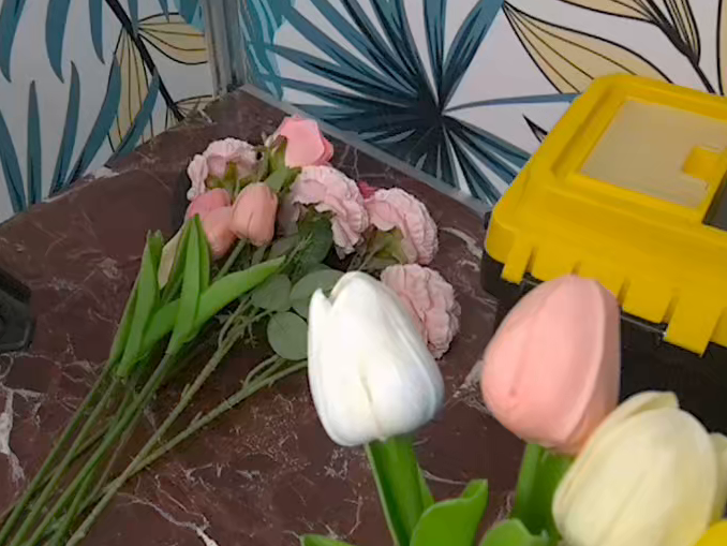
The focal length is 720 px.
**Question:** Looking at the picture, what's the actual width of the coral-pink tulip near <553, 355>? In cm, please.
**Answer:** 3.3 centimeters

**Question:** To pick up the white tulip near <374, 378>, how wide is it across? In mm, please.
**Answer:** 32 millimeters

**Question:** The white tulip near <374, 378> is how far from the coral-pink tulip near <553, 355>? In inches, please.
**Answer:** 1.8 inches

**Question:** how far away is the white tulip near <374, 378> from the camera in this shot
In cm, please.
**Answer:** 18.4 centimeters

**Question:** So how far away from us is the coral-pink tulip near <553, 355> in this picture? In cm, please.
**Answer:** 18.0 centimeters

